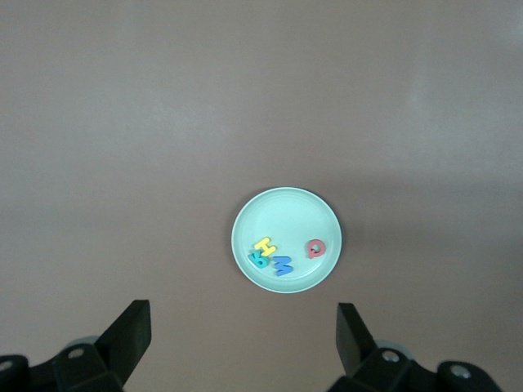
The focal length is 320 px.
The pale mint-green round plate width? 7.9 inches
